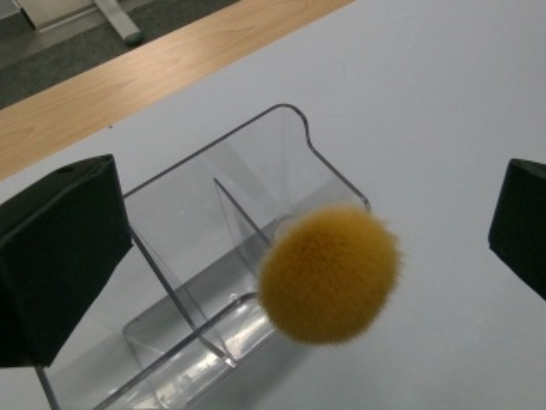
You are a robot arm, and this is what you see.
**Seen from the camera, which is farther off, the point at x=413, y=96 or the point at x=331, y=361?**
point at x=413, y=96

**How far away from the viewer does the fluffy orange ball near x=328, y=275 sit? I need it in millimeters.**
73

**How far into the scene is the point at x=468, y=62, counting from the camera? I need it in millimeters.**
319

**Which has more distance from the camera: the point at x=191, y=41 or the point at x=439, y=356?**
point at x=191, y=41

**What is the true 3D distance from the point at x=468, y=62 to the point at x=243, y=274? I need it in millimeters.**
270

